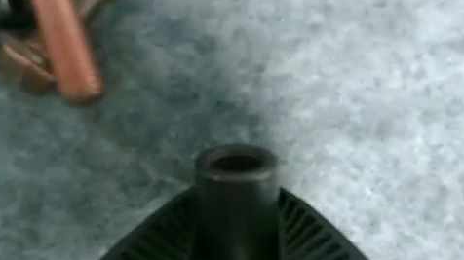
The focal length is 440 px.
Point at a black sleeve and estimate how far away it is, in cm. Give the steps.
Position in the image: (235, 248)
Endpoints: (202, 229), (277, 229)
Span in pixels = 277 − 202 = 75 px
Actual span ≈ 1.8 cm
Depth = focal length × actual span / span in pixels = 440 × 1.8 / 75 = 10.6 cm
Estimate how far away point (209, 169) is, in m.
0.098
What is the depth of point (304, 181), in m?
0.125
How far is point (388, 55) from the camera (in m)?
0.128
